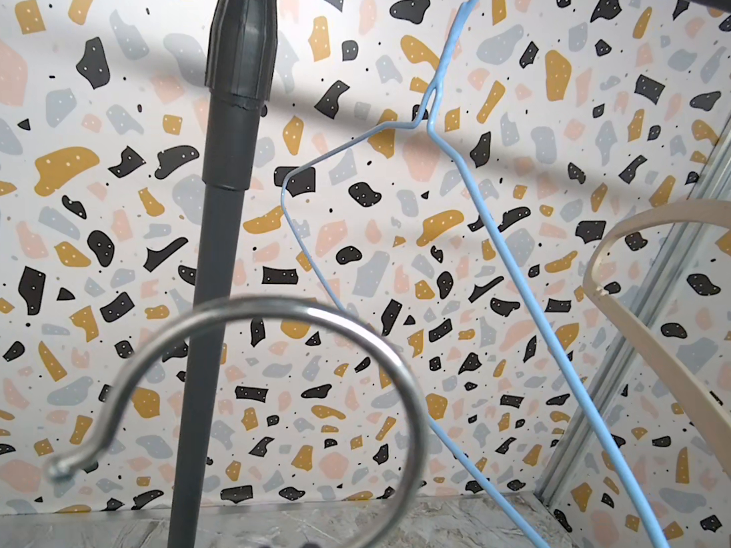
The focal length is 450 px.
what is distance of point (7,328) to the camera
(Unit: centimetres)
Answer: It's roughly 47.3 centimetres from the lens.
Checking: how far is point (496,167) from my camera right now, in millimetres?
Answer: Estimated at 697 millimetres.
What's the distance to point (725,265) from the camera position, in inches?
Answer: About 33.0 inches from the camera.
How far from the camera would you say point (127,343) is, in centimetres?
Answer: Somewhere near 54.5 centimetres.
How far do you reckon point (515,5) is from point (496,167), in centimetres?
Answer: Estimated: 18.2 centimetres.
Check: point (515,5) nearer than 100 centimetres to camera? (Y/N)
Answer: Y
